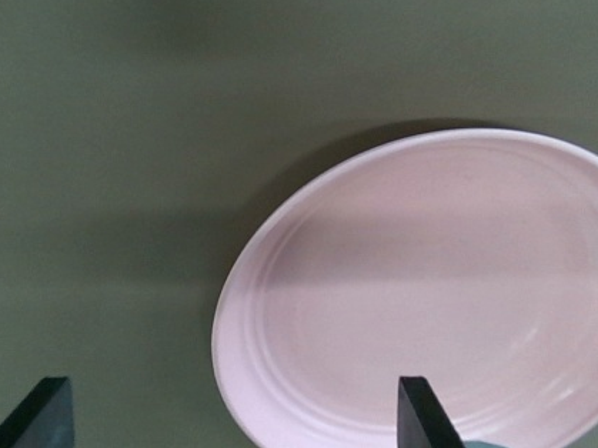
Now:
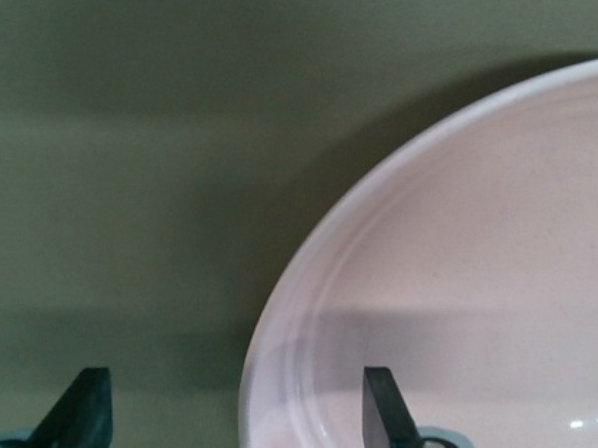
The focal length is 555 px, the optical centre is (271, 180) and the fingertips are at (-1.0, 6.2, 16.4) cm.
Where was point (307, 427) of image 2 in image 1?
[260, 358]
